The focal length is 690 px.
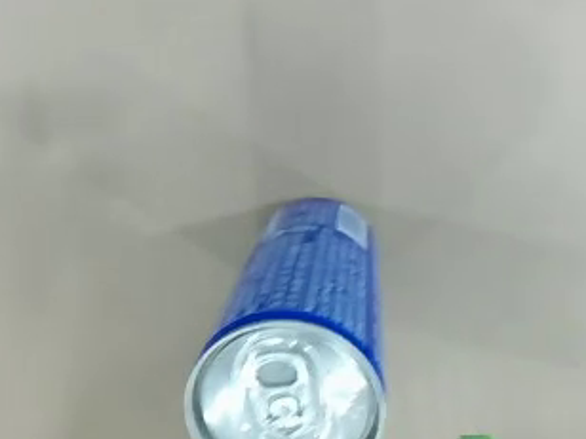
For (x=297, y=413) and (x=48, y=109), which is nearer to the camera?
(x=297, y=413)

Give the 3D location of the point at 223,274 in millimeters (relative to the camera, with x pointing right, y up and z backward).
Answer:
(-31, -24, -303)

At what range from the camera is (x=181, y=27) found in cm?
27.6

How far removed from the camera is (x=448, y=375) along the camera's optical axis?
12.02 inches

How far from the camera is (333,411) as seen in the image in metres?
0.171

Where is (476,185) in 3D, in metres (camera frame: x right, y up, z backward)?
(0.077, 0.015, -0.282)

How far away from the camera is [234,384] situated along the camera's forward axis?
17.2cm

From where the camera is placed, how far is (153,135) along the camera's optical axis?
11.39 inches

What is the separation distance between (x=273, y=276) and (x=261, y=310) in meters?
0.024

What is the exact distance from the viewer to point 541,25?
10.32 inches

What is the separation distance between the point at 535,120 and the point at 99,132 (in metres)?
0.185

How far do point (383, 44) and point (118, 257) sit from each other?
0.487 feet

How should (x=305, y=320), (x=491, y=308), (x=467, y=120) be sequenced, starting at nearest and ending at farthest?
1. (x=305, y=320)
2. (x=467, y=120)
3. (x=491, y=308)

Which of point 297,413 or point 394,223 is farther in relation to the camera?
point 394,223

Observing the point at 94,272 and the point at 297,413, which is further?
the point at 94,272

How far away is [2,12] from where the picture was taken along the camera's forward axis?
0.281m

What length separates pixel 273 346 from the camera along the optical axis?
16.8 cm

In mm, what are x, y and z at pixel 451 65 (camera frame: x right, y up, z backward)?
(64, 63, -270)

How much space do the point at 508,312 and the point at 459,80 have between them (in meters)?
0.104

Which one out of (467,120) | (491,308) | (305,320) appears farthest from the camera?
(491,308)

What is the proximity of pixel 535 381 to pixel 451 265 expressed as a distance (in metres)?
0.072

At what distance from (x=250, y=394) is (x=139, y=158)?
0.150m

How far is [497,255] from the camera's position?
0.289m
